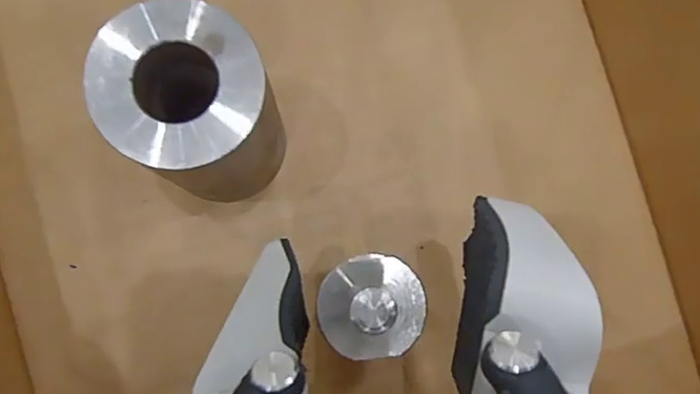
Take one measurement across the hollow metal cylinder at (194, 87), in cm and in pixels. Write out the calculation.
True size ≈ 3.6 cm
Edge pixels: (152, 167), (232, 18)
Size in the image = √((232 - 152)² + (167 - 18)²) = 169 px
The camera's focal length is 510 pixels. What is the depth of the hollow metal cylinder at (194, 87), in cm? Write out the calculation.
Depth = focal length × true size / size in the image = 510 × 3.6 / 169 = 10.9 cm
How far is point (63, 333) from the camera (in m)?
0.15
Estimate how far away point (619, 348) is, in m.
0.16
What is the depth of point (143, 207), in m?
0.15
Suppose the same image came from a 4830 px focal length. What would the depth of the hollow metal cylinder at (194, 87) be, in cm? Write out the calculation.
Depth = focal length × true size / size in the image = 4830 × 3.6 / 169 = 102.9 cm
